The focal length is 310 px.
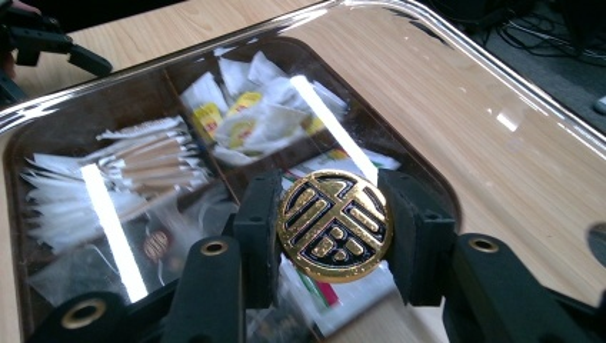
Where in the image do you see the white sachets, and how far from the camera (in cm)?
[245, 129], 25.3 cm

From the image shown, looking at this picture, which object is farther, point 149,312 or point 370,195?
point 370,195

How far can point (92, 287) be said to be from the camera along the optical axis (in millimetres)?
179

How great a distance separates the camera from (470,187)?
0.923 ft

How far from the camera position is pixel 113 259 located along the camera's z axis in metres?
0.186

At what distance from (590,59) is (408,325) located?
1877 millimetres

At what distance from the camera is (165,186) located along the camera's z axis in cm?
21.6

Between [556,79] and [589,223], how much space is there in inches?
58.49

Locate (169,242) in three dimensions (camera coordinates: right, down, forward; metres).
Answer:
(-0.081, 0.043, 0.188)

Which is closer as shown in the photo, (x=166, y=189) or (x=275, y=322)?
(x=275, y=322)

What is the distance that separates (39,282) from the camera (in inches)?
6.96

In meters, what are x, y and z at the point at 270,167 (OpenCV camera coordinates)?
(-0.024, -0.003, 0.238)

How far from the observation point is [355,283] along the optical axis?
0.601 feet

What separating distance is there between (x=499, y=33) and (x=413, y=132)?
1651mm

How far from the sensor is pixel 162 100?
0.944ft

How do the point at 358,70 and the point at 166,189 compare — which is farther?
the point at 358,70

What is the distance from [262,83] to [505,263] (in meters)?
0.265

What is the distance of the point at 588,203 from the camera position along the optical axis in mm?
274
